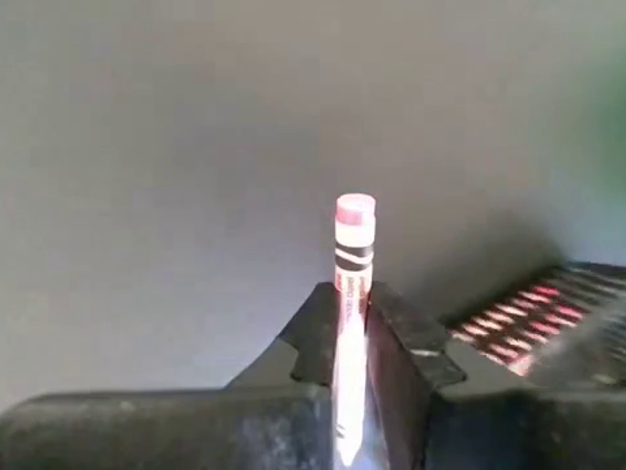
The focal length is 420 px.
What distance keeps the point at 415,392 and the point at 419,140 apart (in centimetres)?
14.0

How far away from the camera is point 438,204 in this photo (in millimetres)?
203

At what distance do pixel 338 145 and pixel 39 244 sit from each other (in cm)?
13.0

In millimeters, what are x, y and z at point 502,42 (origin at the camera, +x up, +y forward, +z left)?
(85, 184, -84)

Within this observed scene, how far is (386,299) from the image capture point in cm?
9.8

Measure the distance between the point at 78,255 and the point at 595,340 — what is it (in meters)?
0.281

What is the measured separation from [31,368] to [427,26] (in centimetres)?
22.8

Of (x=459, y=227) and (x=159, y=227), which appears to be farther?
(x=459, y=227)

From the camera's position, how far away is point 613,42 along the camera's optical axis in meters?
0.194

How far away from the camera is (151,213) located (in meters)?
0.178

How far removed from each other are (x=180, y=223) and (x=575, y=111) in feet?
0.632

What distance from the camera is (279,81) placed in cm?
17.1

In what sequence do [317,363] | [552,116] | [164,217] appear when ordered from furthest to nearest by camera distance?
[552,116]
[164,217]
[317,363]

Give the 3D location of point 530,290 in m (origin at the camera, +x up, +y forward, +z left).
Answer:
(-0.029, 0.219, -0.113)

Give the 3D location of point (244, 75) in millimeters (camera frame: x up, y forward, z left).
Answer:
(63, 168, 27)

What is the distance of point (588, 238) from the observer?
0.227m

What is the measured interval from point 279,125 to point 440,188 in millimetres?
81

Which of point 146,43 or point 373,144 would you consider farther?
point 373,144

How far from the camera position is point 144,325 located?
0.633 ft

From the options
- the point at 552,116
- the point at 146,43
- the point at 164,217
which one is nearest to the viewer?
the point at 146,43

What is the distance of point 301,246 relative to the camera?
0.196 m

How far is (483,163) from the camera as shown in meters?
0.201
